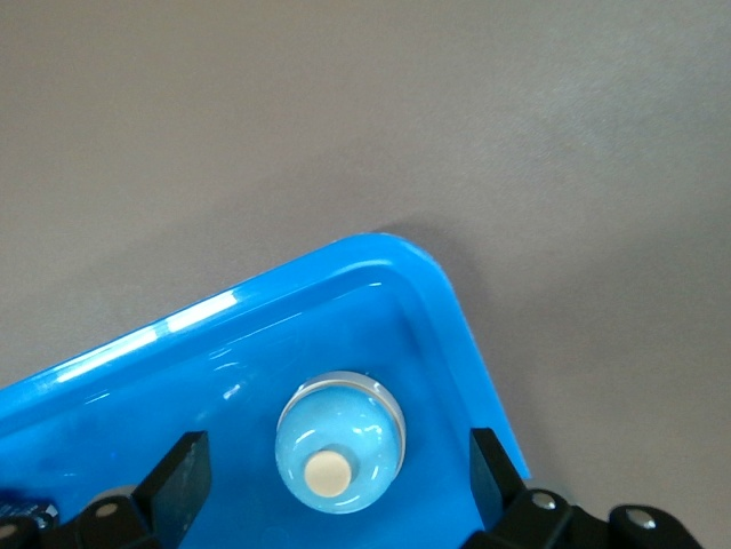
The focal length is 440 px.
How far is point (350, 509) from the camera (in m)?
0.198
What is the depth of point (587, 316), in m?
0.214
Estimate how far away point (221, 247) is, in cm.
23.1
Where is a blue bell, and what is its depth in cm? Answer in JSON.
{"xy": [342, 442], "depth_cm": 19.1}
